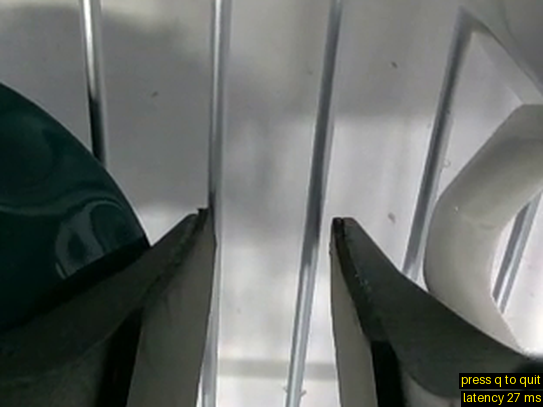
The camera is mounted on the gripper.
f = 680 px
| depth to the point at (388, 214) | 21.1 centimetres |
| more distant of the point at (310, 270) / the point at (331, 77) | the point at (310, 270) |
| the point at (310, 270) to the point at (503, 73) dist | 8.7 centimetres |
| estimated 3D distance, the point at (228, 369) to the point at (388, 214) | 8.6 centimetres |
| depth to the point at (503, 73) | 18.3 centimetres |
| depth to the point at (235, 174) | 20.3 centimetres |
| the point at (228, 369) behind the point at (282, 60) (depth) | 7.0 centimetres |
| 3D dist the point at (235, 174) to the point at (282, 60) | 3.9 centimetres |
